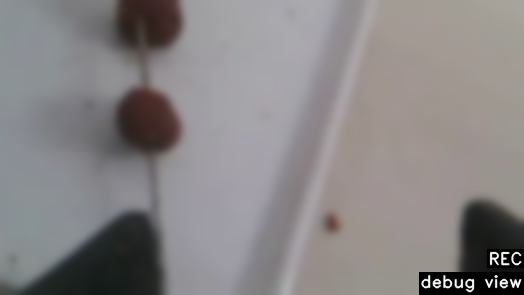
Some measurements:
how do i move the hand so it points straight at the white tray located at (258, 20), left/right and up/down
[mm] left: 21 millimetres, then up: 15 millimetres
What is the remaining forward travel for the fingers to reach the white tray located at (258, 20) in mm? 169 millimetres
